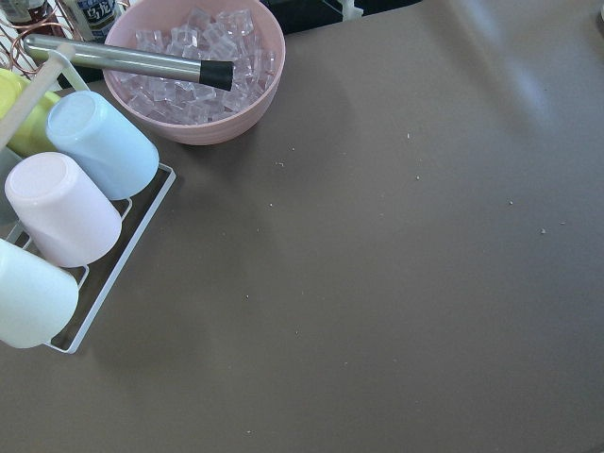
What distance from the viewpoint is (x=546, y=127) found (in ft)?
1.86

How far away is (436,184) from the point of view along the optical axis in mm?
536

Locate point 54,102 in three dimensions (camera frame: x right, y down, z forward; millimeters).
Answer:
(-239, -122, 422)

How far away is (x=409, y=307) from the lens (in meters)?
0.48

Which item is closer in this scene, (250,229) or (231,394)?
(231,394)

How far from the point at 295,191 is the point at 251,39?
0.642ft

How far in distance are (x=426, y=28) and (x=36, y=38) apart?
1.610ft

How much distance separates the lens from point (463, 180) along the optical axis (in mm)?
538

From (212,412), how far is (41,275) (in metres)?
0.21

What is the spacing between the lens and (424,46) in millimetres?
614

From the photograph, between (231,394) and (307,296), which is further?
(307,296)

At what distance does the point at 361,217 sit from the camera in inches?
20.41

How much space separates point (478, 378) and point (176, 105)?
0.45 meters

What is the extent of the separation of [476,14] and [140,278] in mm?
588

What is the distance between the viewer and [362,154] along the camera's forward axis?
0.55 meters

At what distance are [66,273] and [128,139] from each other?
0.439ft

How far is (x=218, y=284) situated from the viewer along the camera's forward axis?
48.6cm

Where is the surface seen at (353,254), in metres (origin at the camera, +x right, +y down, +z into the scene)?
(0.058, 0.029, 0.502)

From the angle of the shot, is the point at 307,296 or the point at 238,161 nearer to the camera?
the point at 307,296

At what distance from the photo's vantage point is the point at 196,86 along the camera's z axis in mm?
521

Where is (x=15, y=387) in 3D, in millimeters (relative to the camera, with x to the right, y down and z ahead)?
(-292, 161, 444)

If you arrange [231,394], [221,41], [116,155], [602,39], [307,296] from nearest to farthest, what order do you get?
[116,155] → [231,394] → [307,296] → [221,41] → [602,39]

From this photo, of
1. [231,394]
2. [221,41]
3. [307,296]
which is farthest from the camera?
[221,41]
